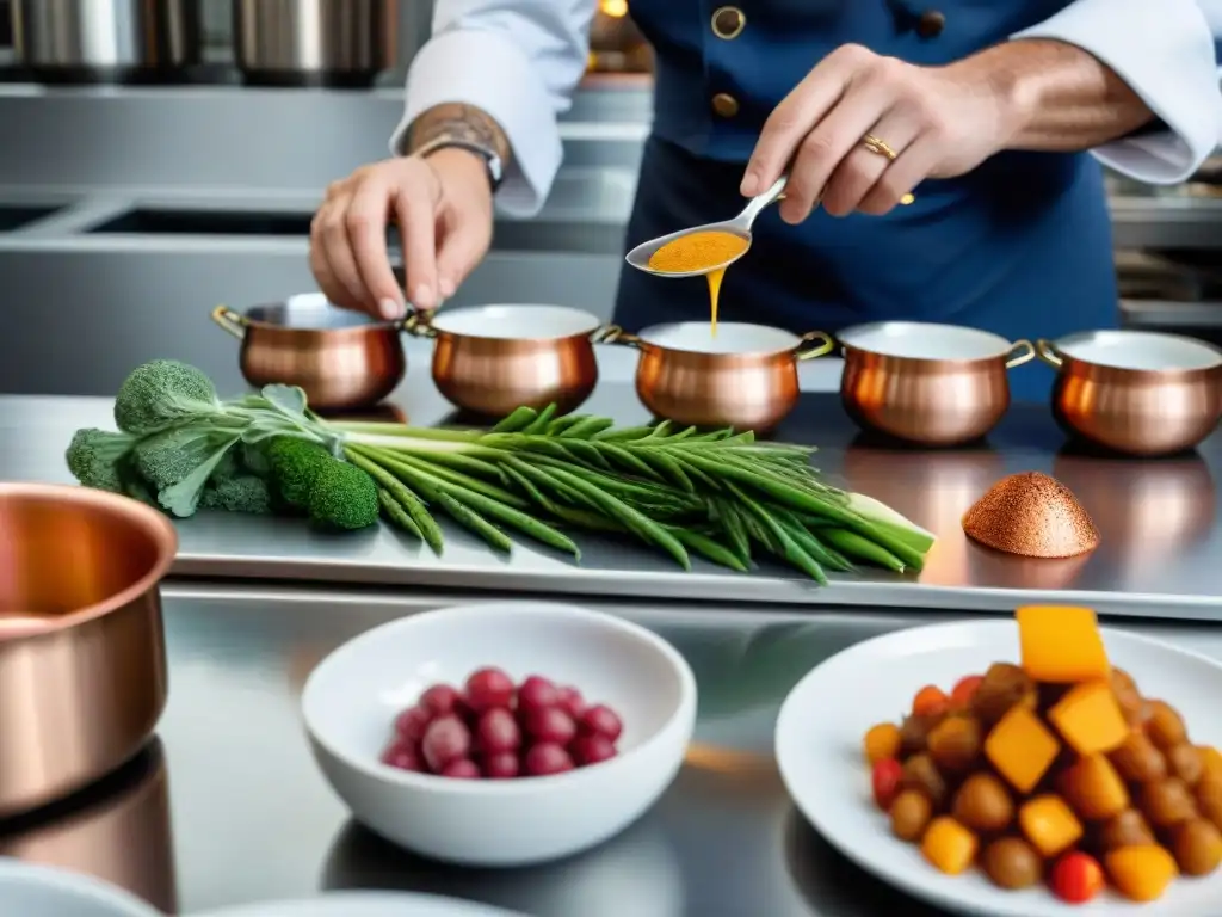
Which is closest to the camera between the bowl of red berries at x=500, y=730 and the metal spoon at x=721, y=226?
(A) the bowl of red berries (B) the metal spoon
A

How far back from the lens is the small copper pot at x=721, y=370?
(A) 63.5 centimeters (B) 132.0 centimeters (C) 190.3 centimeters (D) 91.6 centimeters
B

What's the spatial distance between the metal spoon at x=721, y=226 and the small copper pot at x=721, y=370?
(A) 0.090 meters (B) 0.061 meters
A

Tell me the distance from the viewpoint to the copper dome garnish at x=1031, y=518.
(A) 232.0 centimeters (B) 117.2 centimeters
B

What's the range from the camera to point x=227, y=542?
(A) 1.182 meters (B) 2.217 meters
A

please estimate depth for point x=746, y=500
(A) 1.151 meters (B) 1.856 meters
A

